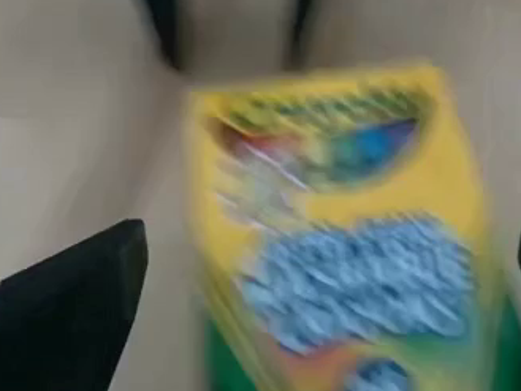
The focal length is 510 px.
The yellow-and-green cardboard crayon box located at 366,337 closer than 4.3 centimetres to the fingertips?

Yes.

